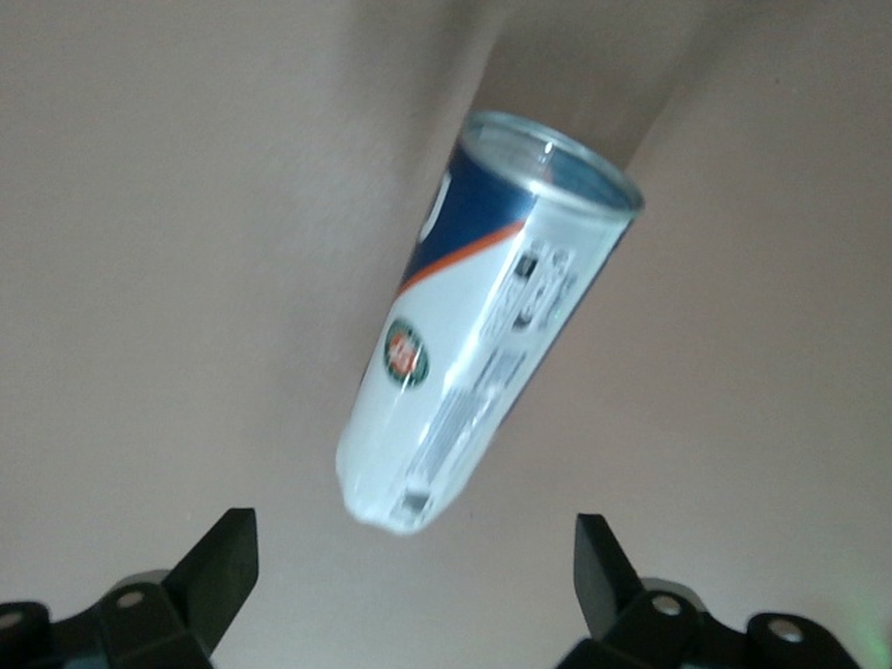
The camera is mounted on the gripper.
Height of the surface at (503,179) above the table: 0.066 m
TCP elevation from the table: 0.145 m
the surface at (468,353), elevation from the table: 0.072 m
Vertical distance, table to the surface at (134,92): 0.000 m
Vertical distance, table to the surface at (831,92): 0.000 m
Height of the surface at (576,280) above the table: 0.068 m
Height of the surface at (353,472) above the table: 0.061 m
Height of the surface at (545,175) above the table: 0.065 m
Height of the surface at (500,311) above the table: 0.073 m
